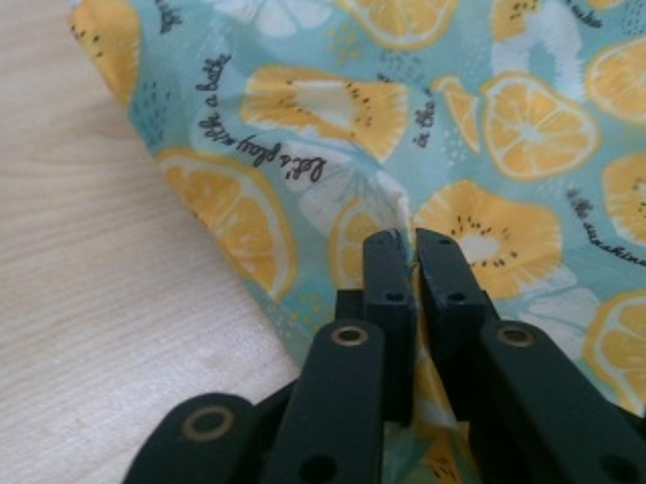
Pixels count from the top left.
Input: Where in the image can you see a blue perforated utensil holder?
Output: not in frame
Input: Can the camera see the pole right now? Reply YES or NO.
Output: NO
Input: Where in the image do you see the citrus-print garment, and how far from the camera (in cm)?
Output: [540, 152], 17 centimetres
